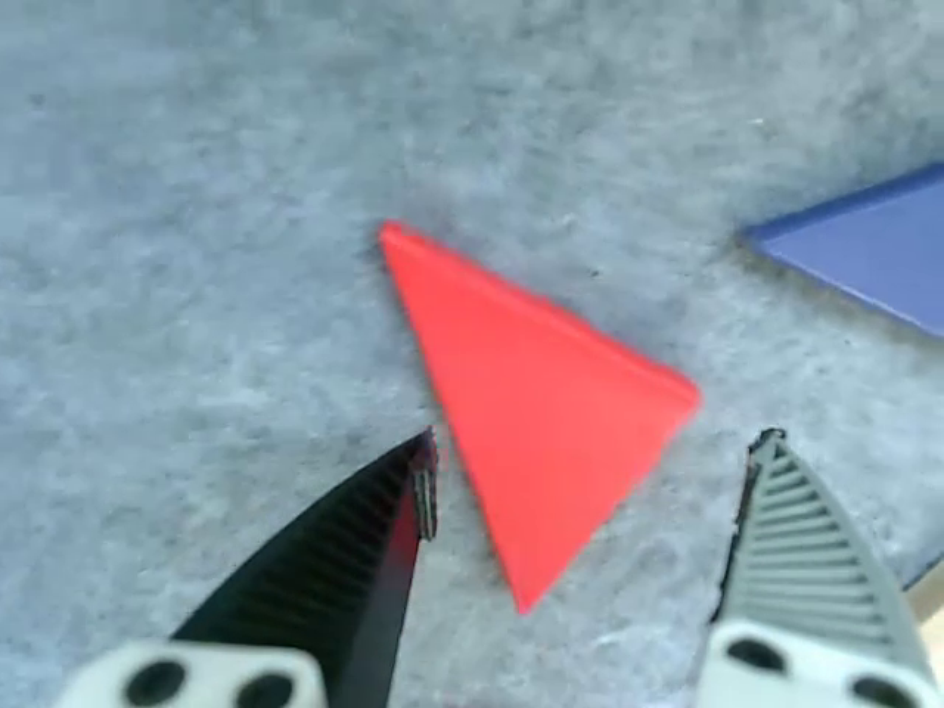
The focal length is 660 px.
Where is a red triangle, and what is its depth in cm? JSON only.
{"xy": [562, 416], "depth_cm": 13.4}
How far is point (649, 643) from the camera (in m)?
0.168
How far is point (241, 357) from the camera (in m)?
0.135
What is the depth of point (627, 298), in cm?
12.8
